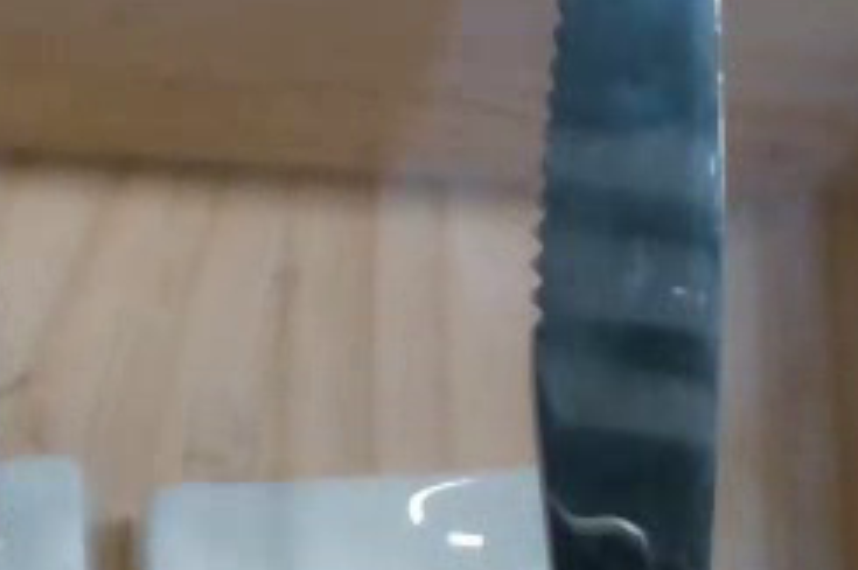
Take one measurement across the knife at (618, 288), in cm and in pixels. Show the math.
Real size ≈ 1.4 cm
Edges: (542, 287), (721, 291)
Size in pixels = √((721 − 542)² + (291 − 287)²) = 179 px
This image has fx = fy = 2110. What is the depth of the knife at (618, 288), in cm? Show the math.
Depth = focal length × real size / size in pixels = 2110 × 1.4 / 179 = 16.5 cm
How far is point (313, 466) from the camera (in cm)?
34.4
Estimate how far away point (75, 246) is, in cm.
35.7
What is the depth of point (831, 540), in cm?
34.4
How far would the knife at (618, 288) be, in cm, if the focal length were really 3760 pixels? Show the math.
Depth = focal length × real size / size in pixels = 3760 × 1.4 / 179 = 29.4 cm
